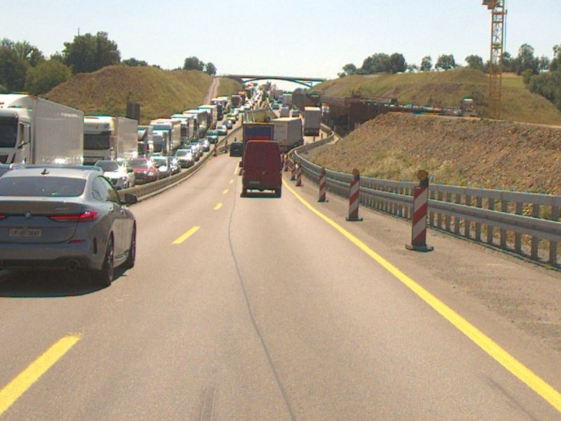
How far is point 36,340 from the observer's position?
10.1 metres

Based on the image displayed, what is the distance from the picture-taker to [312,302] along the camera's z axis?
13064mm

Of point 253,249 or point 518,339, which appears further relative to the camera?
point 253,249

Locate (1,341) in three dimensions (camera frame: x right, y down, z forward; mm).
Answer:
(-2424, 1081, 9864)

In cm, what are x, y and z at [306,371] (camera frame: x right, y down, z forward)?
(20, 117, 864)

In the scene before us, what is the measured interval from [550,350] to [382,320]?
2115 millimetres

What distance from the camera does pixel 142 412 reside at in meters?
7.11

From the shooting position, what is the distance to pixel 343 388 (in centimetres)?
798

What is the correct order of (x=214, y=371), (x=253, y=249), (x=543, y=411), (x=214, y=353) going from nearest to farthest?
(x=543, y=411)
(x=214, y=371)
(x=214, y=353)
(x=253, y=249)

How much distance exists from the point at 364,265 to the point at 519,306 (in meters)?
5.58

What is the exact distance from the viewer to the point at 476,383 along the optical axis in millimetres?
8210

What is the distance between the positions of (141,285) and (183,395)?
282 inches

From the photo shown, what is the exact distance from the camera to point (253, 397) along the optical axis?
7.53 meters

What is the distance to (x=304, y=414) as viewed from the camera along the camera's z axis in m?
7.11

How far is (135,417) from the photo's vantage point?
6967mm

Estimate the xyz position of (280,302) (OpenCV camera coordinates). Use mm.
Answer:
(4, 995, 12931)

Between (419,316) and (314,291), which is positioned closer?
(419,316)

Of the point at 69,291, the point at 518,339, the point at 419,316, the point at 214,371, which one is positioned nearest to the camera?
the point at 214,371

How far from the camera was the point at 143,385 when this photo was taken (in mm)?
8072

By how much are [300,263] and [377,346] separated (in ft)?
28.9

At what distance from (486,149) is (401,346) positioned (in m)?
56.1

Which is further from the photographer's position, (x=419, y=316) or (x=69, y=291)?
(x=69, y=291)

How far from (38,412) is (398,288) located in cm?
840
